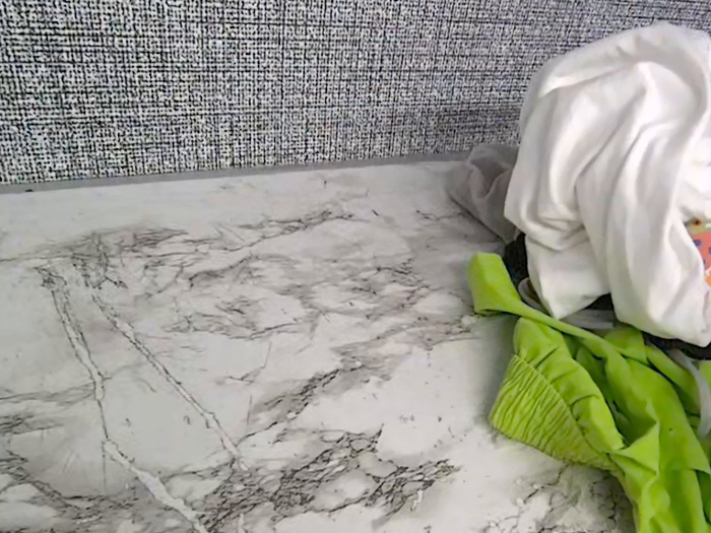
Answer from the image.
> Find the depth of the point at (46,289). (Unit: centimeters)
48.2
> Find the depth of the point at (198,317). (Unit: centimeters)
48.6
> Find the depth of the point at (345,305). (Unit: centimeters)
52.0
> Find the depth of the point at (48,486). (Unit: centimeters)
37.7
